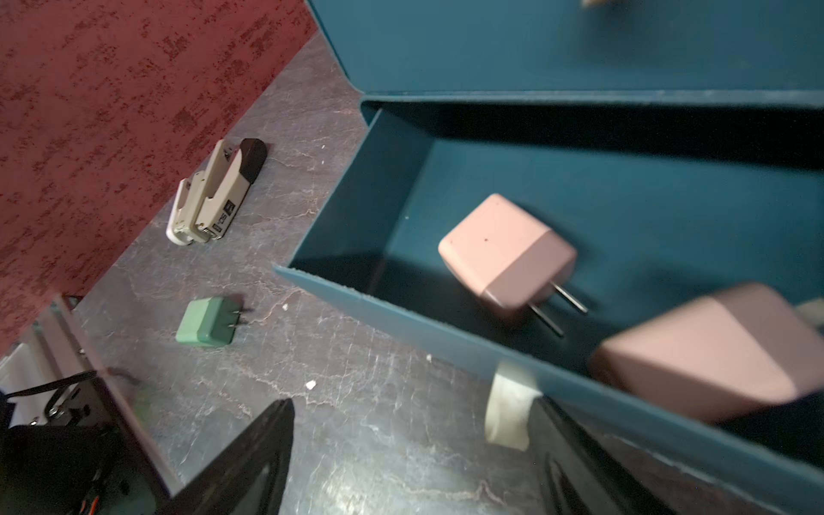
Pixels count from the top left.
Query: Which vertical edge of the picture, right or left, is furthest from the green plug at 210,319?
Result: Right.
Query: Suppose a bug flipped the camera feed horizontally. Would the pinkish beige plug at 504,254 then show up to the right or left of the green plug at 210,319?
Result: Left.
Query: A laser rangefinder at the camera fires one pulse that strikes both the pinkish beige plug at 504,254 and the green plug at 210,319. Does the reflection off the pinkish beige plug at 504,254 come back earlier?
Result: Yes.
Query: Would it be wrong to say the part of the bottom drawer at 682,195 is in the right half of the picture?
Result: No.
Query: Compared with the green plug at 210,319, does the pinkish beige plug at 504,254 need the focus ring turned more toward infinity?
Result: No.
